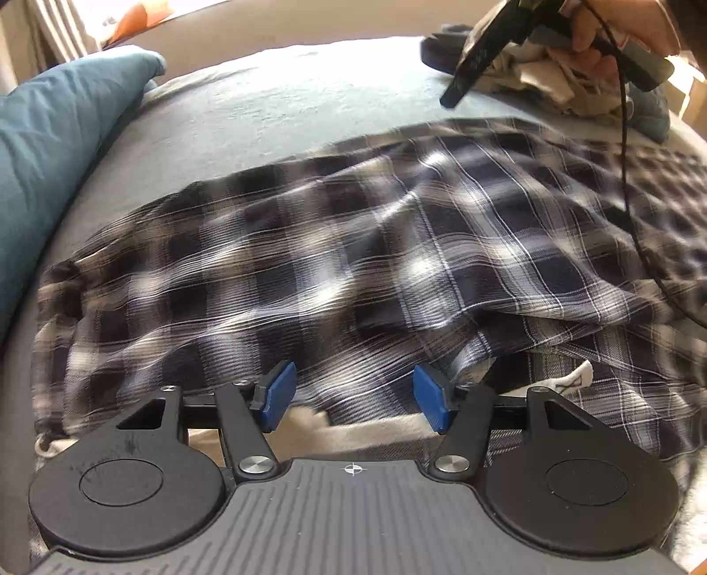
(1) Find the plaid garment and give the pixel.
Solution: column 336, row 266
(2) Tell me how far it is between the surface at column 192, row 313 and the surface at column 161, row 384.
Solution: About 0.046 metres, straight-line.
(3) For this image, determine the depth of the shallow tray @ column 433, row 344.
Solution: This image doesn't seem to have a shallow tray in it.
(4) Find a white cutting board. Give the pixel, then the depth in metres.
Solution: I don't see the white cutting board anywhere in the frame.
